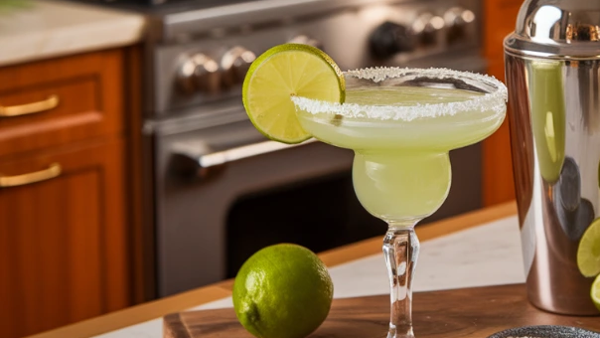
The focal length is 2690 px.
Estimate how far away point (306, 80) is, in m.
1.501
